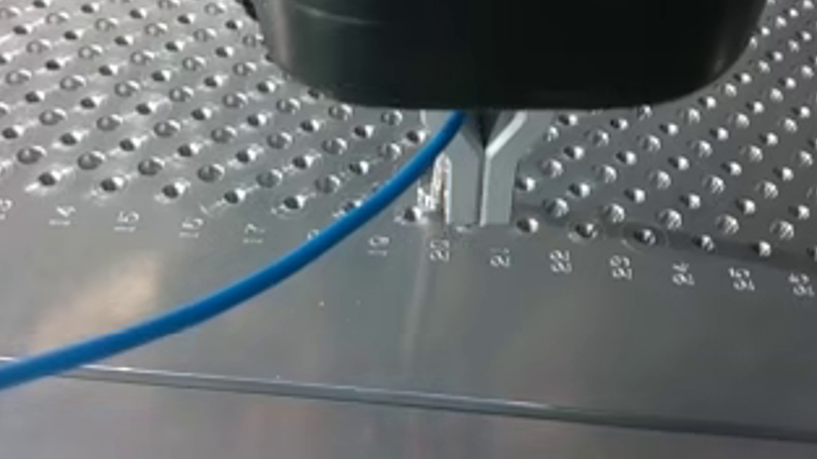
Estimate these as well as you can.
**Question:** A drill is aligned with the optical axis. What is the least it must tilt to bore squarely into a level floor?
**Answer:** approx. 42°

